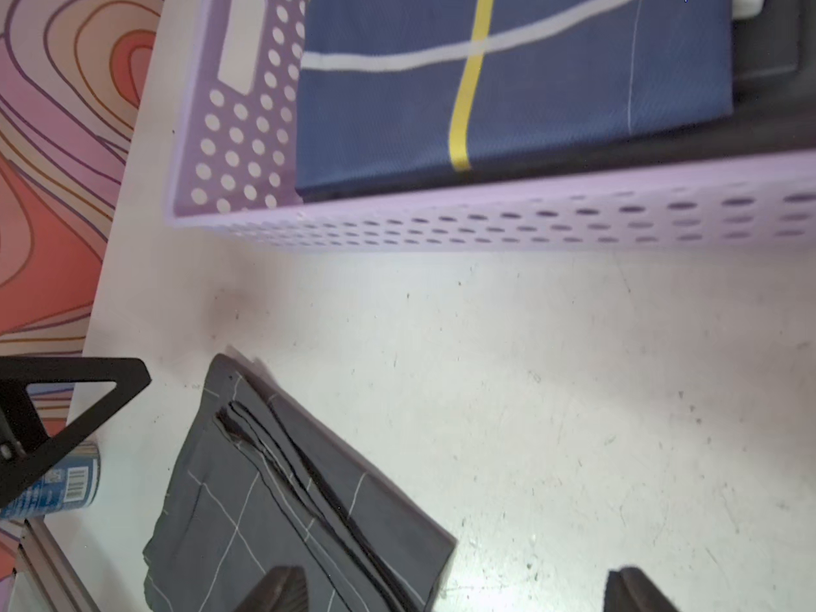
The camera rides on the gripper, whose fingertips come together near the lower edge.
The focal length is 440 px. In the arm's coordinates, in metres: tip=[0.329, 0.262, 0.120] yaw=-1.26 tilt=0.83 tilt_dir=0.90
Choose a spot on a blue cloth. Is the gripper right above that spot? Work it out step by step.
Blue cloth: pixel (633, 74)
Where the gripper would land: (600, 519)
Gap right in the image ~ 0.031 m
Gap up in the image ~ 0.153 m
Image right, in the arm's axes = (cos(yaw), sin(yaw)) = (cos(-1.26), sin(-1.26)) = (0.306, -0.952)
Image up, in the arm's axes = (-sin(yaw), cos(yaw)) = (0.952, 0.306)
Move = gap right * image right + gap up * image up = 0.031 * (0.306, -0.952) + 0.153 * (0.952, 0.306) = (0.155, 0.017) m
Goal = tip + move = (0.329, 0.262) + (0.155, 0.017) = (0.484, 0.279) m
Distance to move = sqrt(0.155**2 + 0.017**2) = 0.156 m
Lined up (within 0.02 m)? 0.156 >= 0.02, so no
